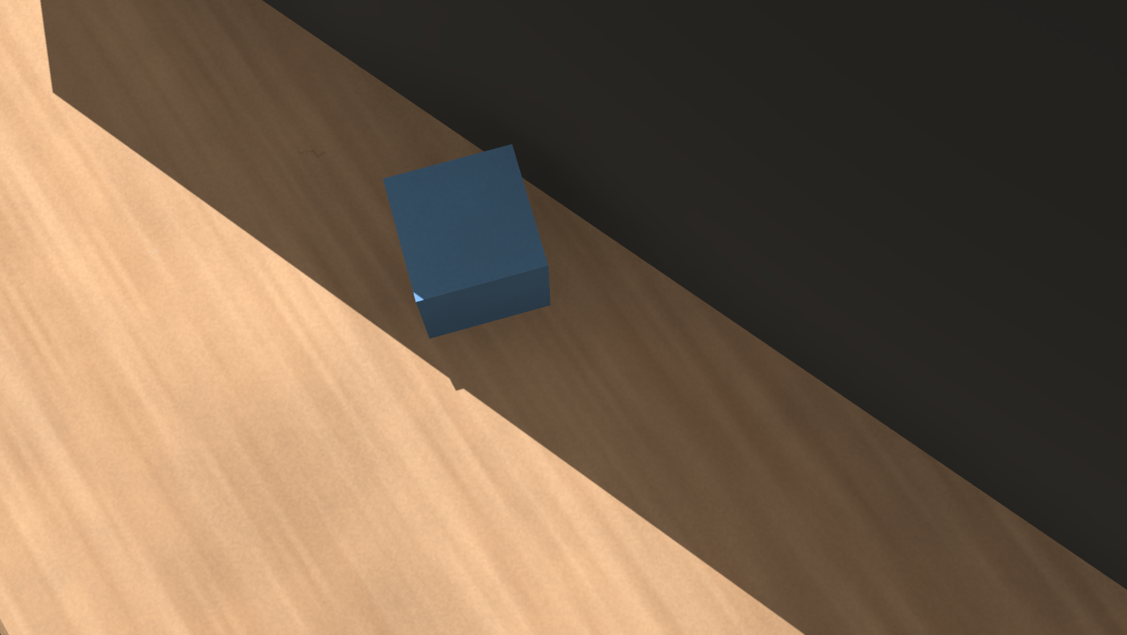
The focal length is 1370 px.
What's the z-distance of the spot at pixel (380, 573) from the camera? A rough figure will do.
The distance between the lens and the spot at pixel (380, 573) is 287 millimeters.
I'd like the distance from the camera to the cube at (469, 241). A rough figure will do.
The cube at (469, 241) appears at a camera distance of 278 millimeters.
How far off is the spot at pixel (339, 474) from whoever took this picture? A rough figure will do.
The distance from the camera to the spot at pixel (339, 474) is 292 millimeters.
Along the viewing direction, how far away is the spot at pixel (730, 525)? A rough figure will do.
Along the camera's viewing axis, the spot at pixel (730, 525) is 289 millimeters out.
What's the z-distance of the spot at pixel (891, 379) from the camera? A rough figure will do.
Measured from the camera, the spot at pixel (891, 379) is 269 millimeters away.
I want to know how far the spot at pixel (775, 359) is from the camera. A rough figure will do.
The spot at pixel (775, 359) appears at a camera distance of 299 millimeters.
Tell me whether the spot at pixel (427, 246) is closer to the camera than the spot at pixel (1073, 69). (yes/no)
No
